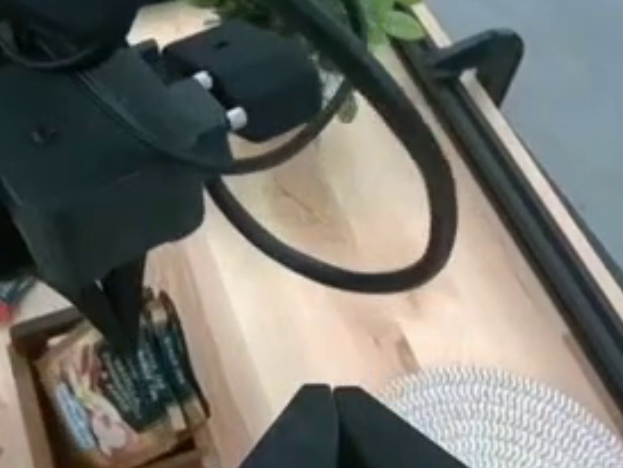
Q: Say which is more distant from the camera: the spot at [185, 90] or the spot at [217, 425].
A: spot at [217, 425]
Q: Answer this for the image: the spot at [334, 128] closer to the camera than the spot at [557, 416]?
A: no
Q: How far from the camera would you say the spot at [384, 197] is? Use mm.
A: 481
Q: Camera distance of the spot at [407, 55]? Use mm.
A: 552
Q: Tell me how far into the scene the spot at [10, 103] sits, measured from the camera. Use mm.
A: 182
